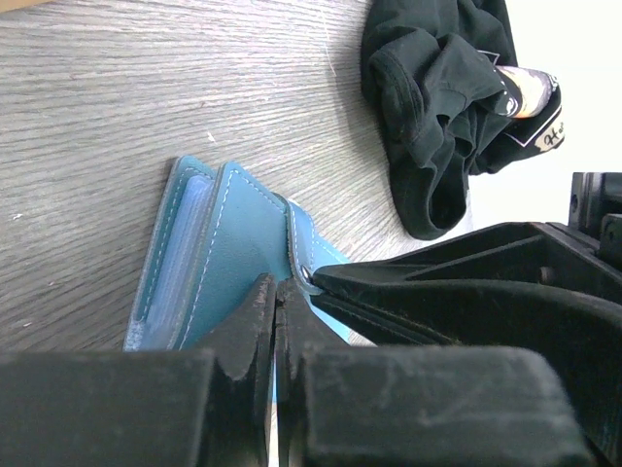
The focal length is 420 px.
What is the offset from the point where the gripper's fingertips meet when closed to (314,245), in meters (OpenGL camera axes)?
(0.015, 0.014, -0.028)

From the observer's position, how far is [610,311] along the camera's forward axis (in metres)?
0.069

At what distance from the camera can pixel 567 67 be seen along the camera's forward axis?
543 mm

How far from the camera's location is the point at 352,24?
0.281 meters

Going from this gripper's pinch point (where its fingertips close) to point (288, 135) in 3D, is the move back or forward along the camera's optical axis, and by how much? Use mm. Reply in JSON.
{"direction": "forward", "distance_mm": 59}

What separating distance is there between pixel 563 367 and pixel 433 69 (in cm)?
23.0

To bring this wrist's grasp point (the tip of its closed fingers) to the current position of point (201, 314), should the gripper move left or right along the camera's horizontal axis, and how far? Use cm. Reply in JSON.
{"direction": "left", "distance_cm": 1.9}

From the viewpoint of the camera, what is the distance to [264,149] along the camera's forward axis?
0.190 meters

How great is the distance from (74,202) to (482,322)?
11.0 cm

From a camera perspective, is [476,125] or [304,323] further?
[476,125]

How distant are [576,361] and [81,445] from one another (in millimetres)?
79

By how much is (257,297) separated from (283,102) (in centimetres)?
11.9

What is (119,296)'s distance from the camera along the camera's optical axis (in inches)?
4.82

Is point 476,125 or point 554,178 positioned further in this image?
point 554,178

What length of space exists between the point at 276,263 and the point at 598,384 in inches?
4.07

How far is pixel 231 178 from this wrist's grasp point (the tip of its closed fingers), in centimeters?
4.1

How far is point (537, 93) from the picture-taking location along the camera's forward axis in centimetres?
46.2

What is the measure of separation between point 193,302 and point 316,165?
0.129 m

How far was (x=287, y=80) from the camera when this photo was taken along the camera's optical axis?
0.209 meters

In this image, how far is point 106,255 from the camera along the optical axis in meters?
0.120

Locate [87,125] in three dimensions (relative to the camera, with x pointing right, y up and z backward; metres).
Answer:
(-0.064, 0.031, -0.116)

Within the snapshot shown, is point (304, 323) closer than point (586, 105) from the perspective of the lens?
Yes

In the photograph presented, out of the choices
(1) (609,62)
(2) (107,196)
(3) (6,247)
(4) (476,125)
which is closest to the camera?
(3) (6,247)

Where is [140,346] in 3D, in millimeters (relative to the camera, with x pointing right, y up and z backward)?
(-52, -34, -123)

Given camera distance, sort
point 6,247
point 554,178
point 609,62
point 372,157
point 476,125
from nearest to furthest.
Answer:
point 6,247, point 372,157, point 476,125, point 609,62, point 554,178

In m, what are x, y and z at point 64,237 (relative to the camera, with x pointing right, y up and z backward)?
(-0.067, -0.001, -0.109)

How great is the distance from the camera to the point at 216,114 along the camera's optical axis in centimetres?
16.3
